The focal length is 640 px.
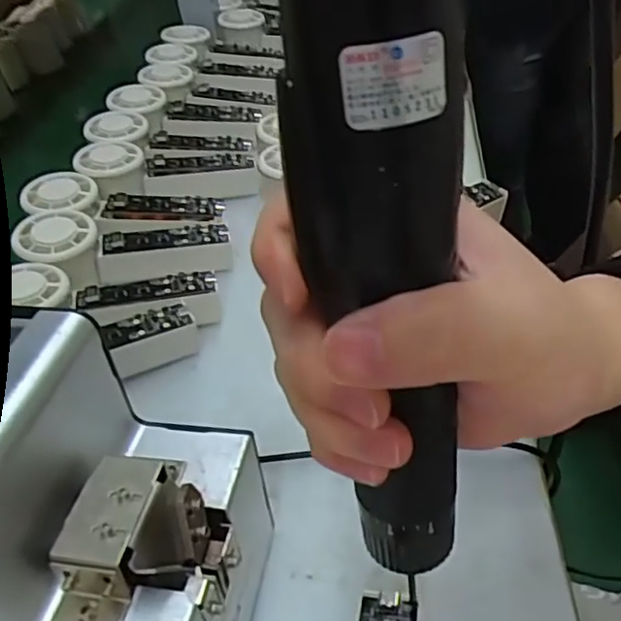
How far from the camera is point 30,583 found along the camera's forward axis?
0.736 feet

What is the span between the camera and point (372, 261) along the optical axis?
0.534 feet

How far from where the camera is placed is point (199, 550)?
0.237m

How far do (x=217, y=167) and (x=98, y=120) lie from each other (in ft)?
0.423

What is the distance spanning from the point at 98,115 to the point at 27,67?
424 millimetres

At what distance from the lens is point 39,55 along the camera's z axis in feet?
2.984

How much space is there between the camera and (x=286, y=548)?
0.314 m

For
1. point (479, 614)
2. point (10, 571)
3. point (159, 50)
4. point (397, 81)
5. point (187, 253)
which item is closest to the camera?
point (397, 81)

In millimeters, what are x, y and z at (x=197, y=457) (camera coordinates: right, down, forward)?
(-48, 62, 269)

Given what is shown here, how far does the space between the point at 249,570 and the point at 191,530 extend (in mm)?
80

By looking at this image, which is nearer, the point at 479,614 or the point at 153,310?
the point at 479,614

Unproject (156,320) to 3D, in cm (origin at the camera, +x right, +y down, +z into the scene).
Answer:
(-9.9, 0.7, 40.9)

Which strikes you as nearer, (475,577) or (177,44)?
(475,577)

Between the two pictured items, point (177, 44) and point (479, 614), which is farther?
point (177, 44)

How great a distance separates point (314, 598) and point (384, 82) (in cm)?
24.6

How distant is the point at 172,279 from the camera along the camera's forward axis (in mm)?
434

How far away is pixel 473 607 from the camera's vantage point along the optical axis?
286 millimetres

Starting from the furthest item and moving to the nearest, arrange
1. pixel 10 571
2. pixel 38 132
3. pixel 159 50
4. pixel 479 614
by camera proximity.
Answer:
pixel 38 132 > pixel 159 50 > pixel 479 614 > pixel 10 571

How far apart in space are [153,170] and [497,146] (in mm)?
619

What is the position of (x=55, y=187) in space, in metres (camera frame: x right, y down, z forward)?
(-0.198, -0.095, 0.496)

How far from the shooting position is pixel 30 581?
225 mm

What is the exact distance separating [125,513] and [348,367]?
12.1 centimetres

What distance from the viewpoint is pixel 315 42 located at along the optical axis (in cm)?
13.6
